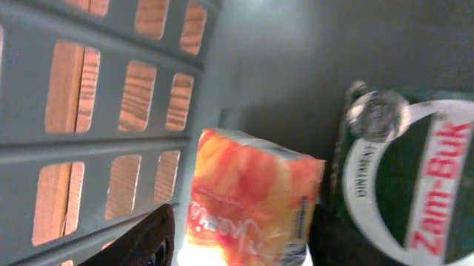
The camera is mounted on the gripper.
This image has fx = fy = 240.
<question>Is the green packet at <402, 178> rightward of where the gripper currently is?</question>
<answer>yes</answer>
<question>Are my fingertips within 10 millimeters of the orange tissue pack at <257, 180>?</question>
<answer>no</answer>
